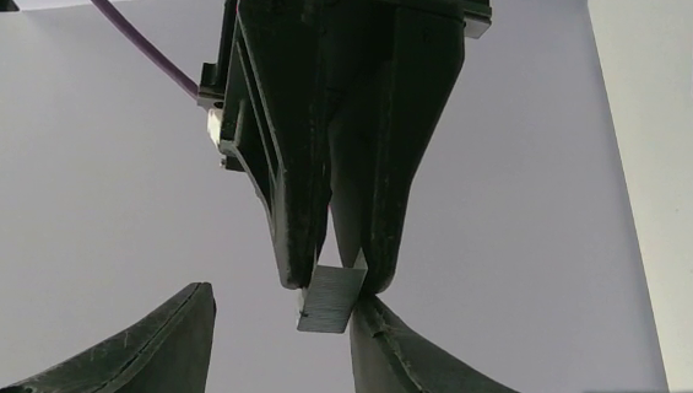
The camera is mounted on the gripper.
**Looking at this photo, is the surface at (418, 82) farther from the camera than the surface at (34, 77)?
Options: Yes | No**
No

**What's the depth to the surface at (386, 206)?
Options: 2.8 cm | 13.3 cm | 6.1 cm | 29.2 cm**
13.3 cm

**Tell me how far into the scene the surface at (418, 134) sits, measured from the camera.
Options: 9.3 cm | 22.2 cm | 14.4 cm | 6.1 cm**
14.4 cm

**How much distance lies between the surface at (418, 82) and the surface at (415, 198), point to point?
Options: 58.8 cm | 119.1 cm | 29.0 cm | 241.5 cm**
58.8 cm

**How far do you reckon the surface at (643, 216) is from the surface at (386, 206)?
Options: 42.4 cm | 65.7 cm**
65.7 cm

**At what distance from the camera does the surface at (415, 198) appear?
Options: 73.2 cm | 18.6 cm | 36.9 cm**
73.2 cm

